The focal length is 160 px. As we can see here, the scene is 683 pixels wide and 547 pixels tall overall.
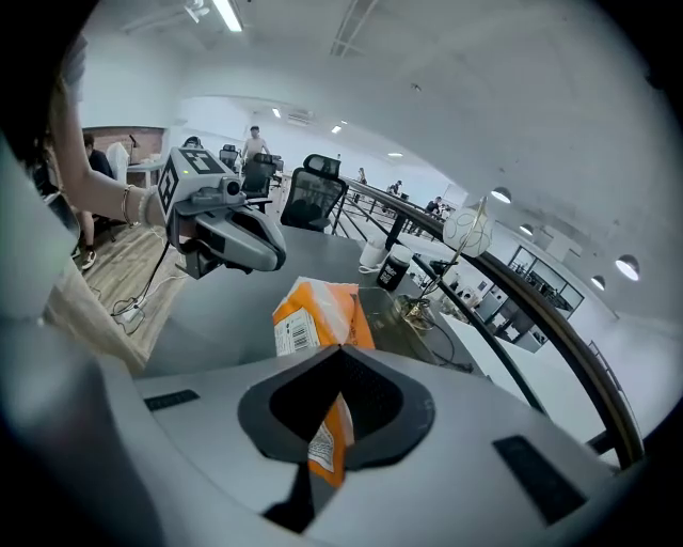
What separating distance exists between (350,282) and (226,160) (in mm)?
4626

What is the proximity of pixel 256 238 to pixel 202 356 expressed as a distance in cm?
24.3

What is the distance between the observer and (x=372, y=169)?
437.4 centimetres

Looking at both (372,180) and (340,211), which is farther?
(372,180)

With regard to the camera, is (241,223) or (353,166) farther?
(353,166)

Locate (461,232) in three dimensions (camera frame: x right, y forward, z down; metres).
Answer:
(0.283, 0.330, -0.091)

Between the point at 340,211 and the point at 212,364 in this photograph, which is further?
the point at 340,211

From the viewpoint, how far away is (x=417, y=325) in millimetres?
428

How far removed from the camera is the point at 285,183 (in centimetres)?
325.2

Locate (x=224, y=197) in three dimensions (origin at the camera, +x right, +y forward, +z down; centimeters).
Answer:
(-14.0, 15.7, -8.7)

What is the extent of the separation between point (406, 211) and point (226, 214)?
969 millimetres

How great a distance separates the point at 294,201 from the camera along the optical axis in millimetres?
1320

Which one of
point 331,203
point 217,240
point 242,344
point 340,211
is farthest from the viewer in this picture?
point 340,211

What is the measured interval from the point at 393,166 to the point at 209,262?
5.49 m

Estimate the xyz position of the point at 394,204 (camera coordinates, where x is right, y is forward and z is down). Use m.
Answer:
(0.355, 1.041, -0.454)

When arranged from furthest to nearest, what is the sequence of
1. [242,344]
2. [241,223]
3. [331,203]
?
[331,203] → [242,344] → [241,223]

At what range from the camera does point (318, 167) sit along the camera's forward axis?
4.001 ft

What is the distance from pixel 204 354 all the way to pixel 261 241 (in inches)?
9.56

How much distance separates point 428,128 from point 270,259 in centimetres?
411.5

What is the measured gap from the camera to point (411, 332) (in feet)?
1.35

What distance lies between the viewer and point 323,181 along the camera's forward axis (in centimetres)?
123.9

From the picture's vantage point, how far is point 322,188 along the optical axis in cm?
125.6

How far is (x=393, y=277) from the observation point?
533 millimetres
